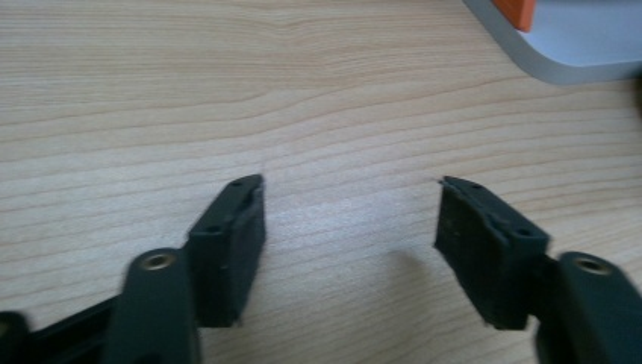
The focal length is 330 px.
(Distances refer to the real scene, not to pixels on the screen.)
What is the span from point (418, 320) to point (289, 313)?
0.04m

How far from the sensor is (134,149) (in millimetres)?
118

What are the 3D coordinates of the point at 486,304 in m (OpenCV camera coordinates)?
(0.037, 0.027, 0.073)

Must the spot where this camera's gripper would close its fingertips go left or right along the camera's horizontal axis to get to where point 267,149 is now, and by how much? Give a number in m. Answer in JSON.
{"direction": "left", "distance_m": 0.031}

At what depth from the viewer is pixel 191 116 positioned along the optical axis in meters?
0.13

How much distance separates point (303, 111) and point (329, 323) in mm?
84

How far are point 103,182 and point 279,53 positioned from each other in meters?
0.09

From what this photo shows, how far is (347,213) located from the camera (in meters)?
0.12

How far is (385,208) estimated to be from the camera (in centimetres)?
12.0

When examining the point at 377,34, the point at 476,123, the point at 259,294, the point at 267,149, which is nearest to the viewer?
the point at 259,294

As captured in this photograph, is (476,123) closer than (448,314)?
No

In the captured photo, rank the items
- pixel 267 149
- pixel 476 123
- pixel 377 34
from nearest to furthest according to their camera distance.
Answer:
pixel 267 149, pixel 476 123, pixel 377 34

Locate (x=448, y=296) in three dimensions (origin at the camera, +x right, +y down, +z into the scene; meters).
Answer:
(0.042, 0.037, 0.106)

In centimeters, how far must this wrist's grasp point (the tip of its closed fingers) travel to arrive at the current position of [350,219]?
0.7

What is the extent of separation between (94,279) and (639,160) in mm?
227

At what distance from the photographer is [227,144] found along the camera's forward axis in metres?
0.12

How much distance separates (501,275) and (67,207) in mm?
124

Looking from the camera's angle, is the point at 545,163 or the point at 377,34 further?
the point at 377,34

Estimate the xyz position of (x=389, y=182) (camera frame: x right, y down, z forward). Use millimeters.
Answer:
(27, 0, 126)

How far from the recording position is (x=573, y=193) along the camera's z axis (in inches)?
5.38

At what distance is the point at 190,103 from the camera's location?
0.13 metres

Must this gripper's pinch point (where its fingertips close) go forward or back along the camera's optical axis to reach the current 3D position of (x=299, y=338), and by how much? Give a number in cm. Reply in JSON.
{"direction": "back", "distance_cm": 1.9}

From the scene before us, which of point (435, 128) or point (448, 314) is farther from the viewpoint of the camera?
point (435, 128)

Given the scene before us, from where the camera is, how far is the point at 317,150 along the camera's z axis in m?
0.13

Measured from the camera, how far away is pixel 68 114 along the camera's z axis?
0.12 meters

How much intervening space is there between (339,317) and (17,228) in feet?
0.33

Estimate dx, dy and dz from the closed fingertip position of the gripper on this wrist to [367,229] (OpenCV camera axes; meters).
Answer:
(0.006, 0.010, 0.002)
